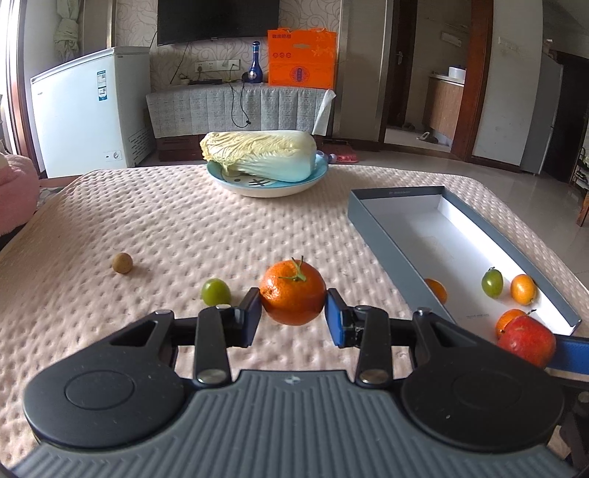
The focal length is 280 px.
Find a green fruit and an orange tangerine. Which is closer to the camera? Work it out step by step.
Green fruit: at (215, 291), depth ≈ 22.7 cm
Orange tangerine: at (293, 292), depth ≈ 13.5 cm
Depths: 13.5 < 22.7
Closer: orange tangerine
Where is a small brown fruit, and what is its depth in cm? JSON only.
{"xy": [122, 263], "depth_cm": 25.6}
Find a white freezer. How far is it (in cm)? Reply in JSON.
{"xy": [88, 110], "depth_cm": 125.5}
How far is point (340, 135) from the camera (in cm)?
210.0
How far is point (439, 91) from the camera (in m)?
2.68
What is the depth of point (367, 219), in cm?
31.4
